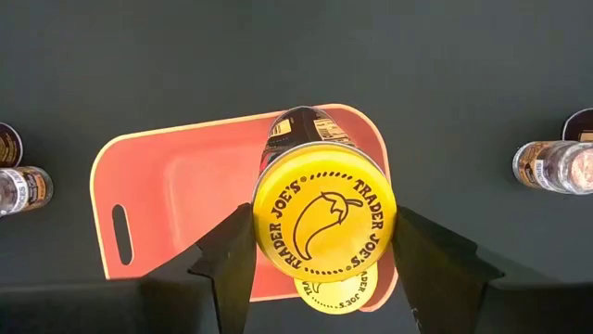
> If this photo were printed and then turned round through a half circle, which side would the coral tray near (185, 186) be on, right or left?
right
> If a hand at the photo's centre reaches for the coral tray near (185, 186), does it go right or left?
left
